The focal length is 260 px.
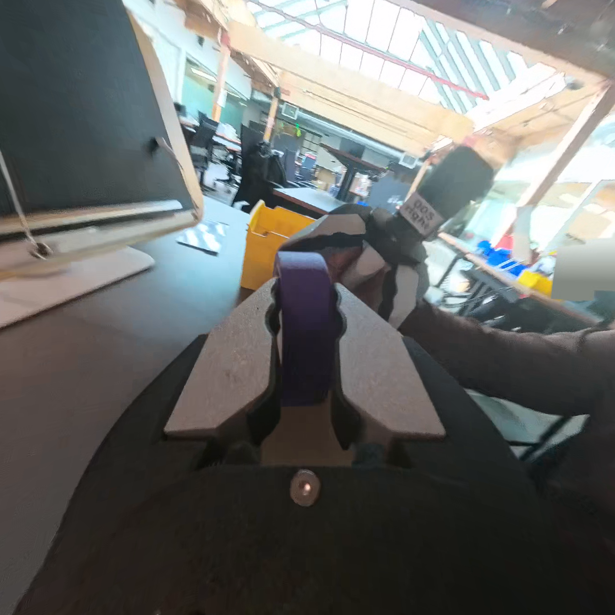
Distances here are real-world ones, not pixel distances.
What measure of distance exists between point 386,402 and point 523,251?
270.0 centimetres

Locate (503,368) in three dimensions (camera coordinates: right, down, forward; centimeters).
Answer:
(27.6, 8.6, 36.3)

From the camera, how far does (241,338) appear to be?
0.302 feet

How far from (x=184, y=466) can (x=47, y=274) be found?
343mm

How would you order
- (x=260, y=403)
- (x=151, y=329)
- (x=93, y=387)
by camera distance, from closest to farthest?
1. (x=260, y=403)
2. (x=93, y=387)
3. (x=151, y=329)

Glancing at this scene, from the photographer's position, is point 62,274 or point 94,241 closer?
point 94,241

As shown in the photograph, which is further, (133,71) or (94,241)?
(133,71)

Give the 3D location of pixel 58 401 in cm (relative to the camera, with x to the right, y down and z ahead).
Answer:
(-17.6, 6.7, 18.3)

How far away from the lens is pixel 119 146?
25.6cm

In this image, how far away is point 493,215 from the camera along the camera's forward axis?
16.077 feet

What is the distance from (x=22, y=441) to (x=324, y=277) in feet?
0.684

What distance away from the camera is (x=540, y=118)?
4516 millimetres

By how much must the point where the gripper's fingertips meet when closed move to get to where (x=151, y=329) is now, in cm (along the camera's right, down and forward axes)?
(-16.3, 3.7, 11.7)

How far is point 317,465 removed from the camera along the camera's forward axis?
0.684 feet

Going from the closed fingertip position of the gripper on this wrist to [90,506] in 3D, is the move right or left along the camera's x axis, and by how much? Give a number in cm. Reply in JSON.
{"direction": "left", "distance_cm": 4.2}

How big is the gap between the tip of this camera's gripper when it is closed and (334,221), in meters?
0.091

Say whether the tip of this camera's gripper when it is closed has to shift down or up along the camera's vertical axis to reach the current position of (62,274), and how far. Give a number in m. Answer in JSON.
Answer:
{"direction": "up", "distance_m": 0.022}

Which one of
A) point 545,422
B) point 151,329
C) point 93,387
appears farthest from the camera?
point 545,422

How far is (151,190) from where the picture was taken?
0.290 m

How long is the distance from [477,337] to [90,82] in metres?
0.525

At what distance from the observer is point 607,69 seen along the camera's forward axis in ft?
9.383

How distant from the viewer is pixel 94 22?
0.243 m

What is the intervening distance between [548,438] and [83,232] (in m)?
0.803

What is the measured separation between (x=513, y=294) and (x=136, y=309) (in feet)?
7.999

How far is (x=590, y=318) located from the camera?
5.160 ft

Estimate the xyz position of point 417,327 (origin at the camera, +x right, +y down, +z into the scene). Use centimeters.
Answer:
(15.6, 2.9, 36.5)

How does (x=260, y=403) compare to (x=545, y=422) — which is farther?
(x=545, y=422)
